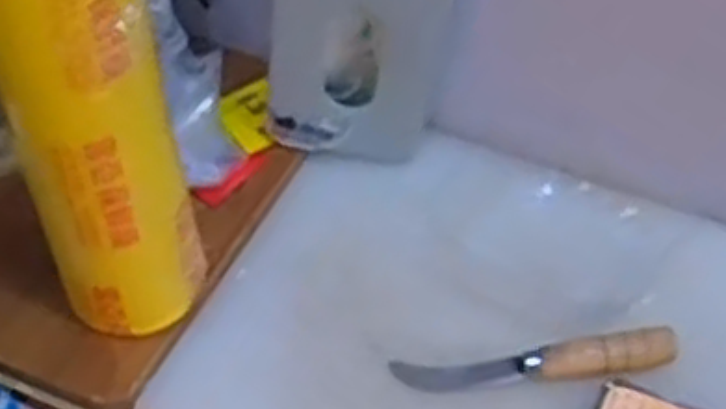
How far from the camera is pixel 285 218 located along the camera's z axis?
0.885 meters

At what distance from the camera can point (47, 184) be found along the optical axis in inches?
28.59

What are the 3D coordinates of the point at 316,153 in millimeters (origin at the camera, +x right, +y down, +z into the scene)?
(-33, -36, 918)

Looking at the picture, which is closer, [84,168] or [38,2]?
[38,2]

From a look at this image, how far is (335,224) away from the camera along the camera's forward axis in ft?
2.829

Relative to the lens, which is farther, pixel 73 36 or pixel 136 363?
pixel 136 363

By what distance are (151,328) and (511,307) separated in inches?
8.96

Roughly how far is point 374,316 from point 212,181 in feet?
0.521

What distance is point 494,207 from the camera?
86.9 centimetres

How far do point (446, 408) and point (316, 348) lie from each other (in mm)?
94

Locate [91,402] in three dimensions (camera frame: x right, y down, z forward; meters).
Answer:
(-0.169, 0.123, 0.802)

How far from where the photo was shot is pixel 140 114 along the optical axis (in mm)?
690

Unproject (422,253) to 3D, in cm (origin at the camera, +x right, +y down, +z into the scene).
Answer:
(3.8, 3.2, 82.7)

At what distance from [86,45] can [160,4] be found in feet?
0.986

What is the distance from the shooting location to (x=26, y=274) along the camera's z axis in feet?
2.735

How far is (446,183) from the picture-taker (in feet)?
2.862

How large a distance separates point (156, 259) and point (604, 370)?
279 mm

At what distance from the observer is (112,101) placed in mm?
677

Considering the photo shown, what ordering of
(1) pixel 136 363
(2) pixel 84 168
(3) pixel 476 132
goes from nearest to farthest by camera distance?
(2) pixel 84 168 < (1) pixel 136 363 < (3) pixel 476 132

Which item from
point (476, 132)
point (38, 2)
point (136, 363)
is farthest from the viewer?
point (476, 132)

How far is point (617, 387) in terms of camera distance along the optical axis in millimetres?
768

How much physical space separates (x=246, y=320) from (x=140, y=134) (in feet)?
0.599

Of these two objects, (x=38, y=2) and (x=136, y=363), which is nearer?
(x=38, y=2)
